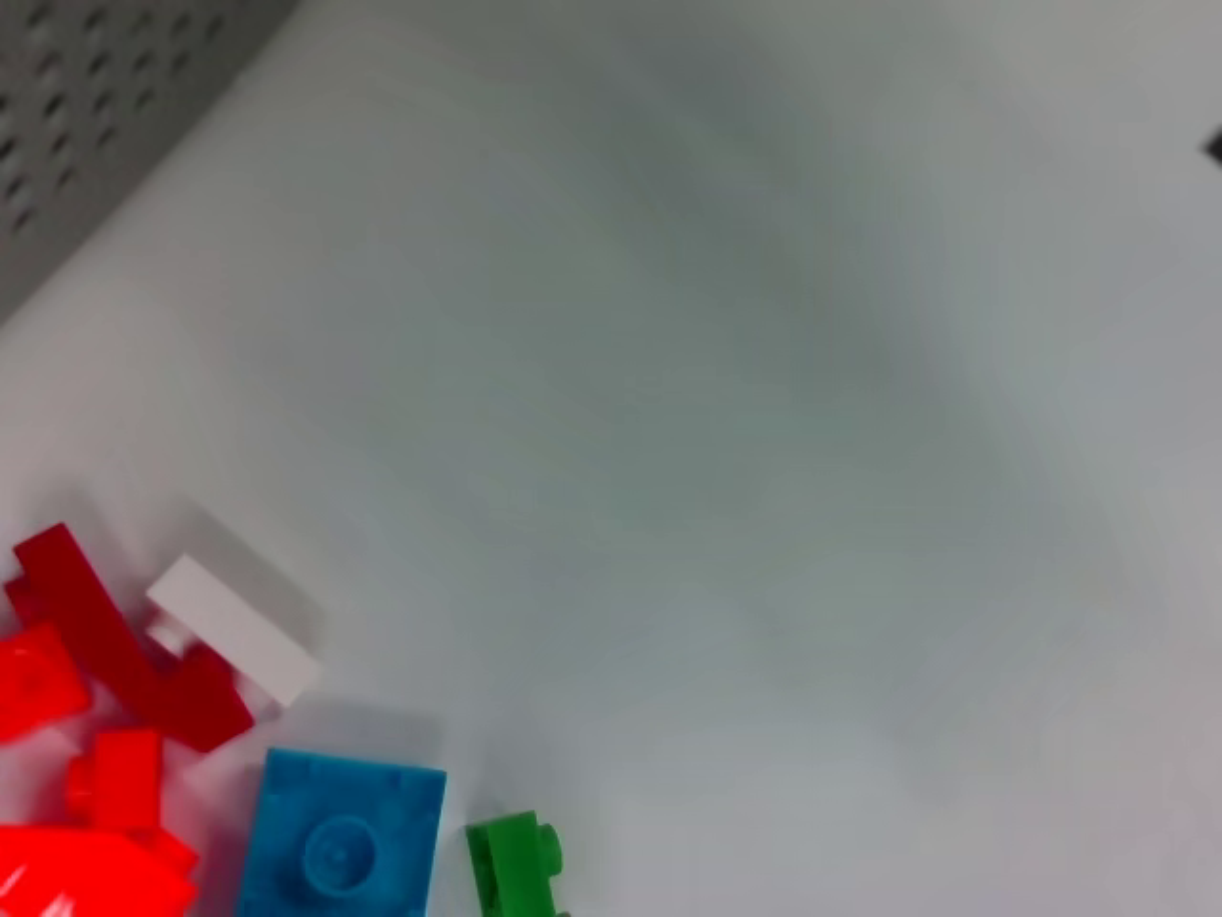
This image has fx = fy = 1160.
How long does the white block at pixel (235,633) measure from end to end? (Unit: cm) 3 cm
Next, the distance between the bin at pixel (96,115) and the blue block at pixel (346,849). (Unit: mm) 129 mm
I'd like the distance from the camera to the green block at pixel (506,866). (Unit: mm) 206 mm
